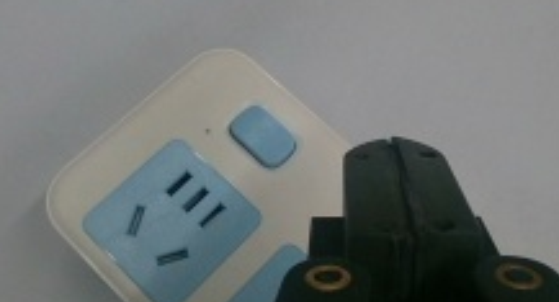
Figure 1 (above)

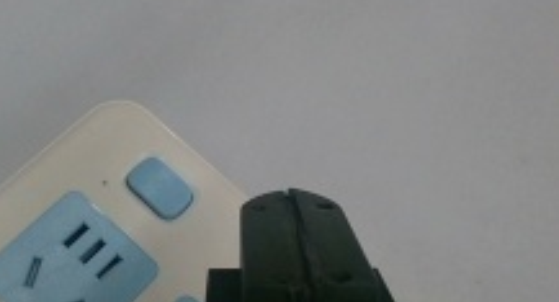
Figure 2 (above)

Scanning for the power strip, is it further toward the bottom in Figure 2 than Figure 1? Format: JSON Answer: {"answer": "yes"}
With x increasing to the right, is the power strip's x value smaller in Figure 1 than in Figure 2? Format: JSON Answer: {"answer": "no"}
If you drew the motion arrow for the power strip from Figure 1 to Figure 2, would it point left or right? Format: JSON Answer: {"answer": "left"}
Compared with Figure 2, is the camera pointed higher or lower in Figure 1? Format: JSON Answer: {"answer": "lower"}
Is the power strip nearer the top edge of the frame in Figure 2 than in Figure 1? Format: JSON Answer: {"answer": "no"}
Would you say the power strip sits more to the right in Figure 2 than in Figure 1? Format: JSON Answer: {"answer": "no"}
